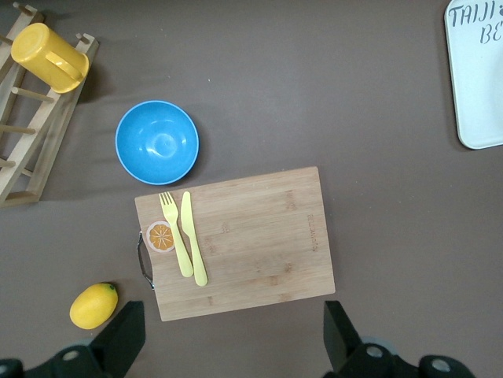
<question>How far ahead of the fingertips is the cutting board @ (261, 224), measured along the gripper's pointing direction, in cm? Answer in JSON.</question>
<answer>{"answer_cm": 38.2}</answer>
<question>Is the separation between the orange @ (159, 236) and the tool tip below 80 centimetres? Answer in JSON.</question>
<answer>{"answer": true}</answer>
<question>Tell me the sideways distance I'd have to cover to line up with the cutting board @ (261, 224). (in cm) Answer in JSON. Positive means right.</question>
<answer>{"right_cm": 2.3}</answer>
